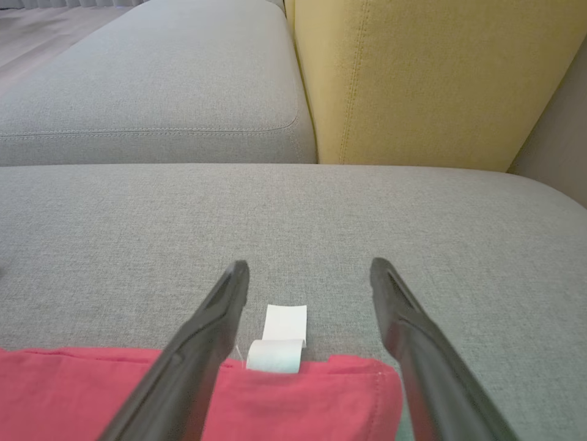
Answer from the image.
Length of the straight line joining the spot at 182,296 and the spot at 184,87? Answer in millimetres.
Somewhere around 439 millimetres.
how far is it the spot at 57,323 to the spot at 286,412
Answer in millimetres.
Roughly 146 millimetres in a straight line.
Any idea how far the spot at 315,371 is from the spot at 542,384? Answer in millimetres.
approx 139 millimetres
Compare the depth of the spot at 318,225 and the spot at 57,323; which is closer to the camera?
It looks like the spot at 57,323 is nearer.
Along the viewing direction, how far away is the spot at 286,412? Answer in millimetres.
Looks like 131 millimetres.
what depth is the spot at 184,87 at
Answer in millimetres.
It's 522 millimetres away.
In terms of depth, which comes first from the camera: the spot at 315,371 or the spot at 182,296?
Closer: the spot at 315,371
So how far away from us is the spot at 542,384 in this picture? Answer in millimetres.
It's 160 millimetres away.
